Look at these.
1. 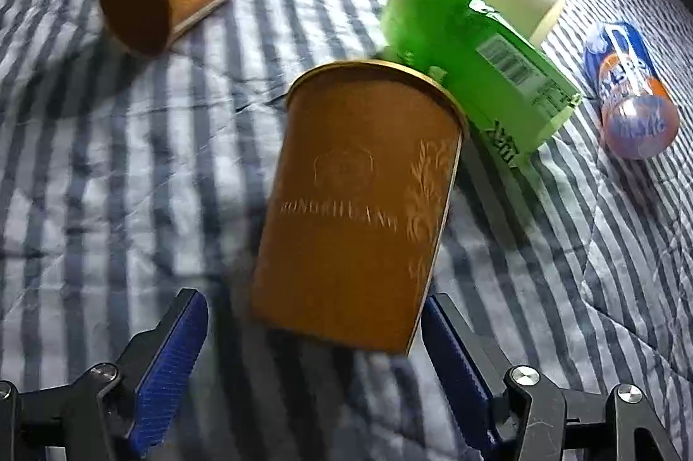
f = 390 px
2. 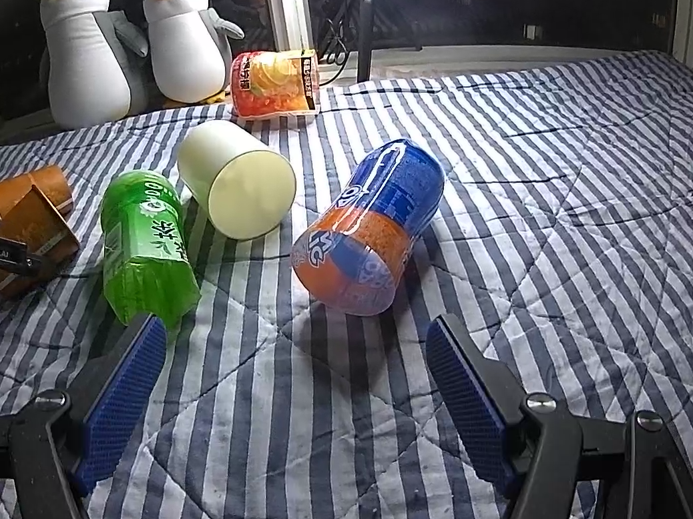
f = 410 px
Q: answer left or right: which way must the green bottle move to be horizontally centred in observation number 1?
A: left
